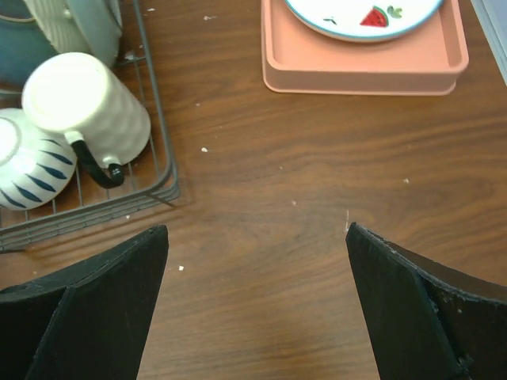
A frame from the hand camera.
Checking the plate near column 349, row 20 against the striped bowl near column 37, row 161, the one nearer my gripper is the striped bowl.
The gap between the jaw tips and the cream mug near column 74, row 99 is about 22.4 cm.
